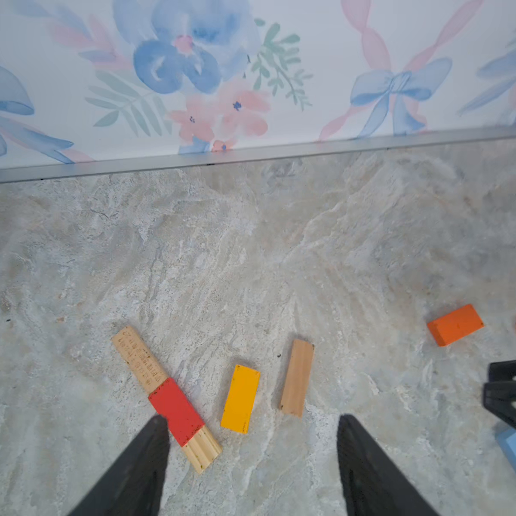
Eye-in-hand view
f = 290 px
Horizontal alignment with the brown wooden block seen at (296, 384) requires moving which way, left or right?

right

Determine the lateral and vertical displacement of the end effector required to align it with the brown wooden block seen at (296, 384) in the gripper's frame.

right: 46 mm / down: 167 mm

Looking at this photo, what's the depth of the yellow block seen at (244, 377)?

about 315 mm

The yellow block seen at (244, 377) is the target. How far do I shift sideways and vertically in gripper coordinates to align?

left: 11 mm / down: 159 mm

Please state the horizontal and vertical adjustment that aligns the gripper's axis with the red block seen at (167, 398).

left: 92 mm / down: 169 mm

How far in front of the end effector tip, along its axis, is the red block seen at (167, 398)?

about 149 mm

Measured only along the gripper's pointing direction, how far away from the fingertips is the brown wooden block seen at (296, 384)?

about 164 mm

